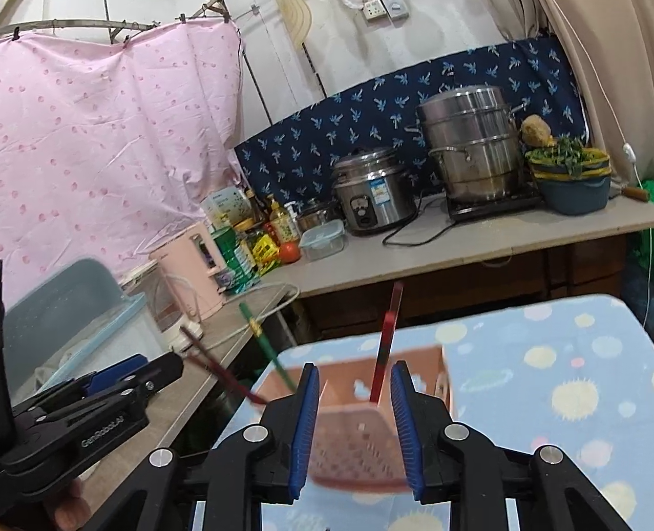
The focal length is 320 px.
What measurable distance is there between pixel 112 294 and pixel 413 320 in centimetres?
82.2

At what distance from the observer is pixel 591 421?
22.2 centimetres

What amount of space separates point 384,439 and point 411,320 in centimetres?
70.2

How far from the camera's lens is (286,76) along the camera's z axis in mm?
1253

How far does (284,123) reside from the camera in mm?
1246

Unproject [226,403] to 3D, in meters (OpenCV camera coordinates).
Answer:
(-0.254, 0.332, 0.702)

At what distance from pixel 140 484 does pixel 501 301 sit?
906 mm

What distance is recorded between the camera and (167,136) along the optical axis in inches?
41.03

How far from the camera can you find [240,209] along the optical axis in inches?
53.24

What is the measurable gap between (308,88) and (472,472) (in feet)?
4.80

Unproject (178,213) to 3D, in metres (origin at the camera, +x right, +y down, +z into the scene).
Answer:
(-0.532, -0.195, 1.045)

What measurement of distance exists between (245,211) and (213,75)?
0.66 metres

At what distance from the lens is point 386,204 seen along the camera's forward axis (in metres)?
0.98

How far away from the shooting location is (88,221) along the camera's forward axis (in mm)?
699

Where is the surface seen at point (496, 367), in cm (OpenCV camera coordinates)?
(23.0, 13.7, 37.2)

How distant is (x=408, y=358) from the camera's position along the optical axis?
0.890 feet

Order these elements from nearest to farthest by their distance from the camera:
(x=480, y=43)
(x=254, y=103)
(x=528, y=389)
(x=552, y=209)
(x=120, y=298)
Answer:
(x=528, y=389) < (x=120, y=298) < (x=552, y=209) < (x=480, y=43) < (x=254, y=103)

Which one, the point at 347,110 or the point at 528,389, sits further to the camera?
the point at 347,110

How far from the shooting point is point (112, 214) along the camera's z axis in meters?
0.78

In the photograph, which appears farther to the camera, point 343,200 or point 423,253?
point 343,200

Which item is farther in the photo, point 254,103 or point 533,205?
point 254,103

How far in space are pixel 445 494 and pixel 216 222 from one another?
1.31 metres

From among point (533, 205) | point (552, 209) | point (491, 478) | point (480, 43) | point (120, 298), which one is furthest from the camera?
point (480, 43)
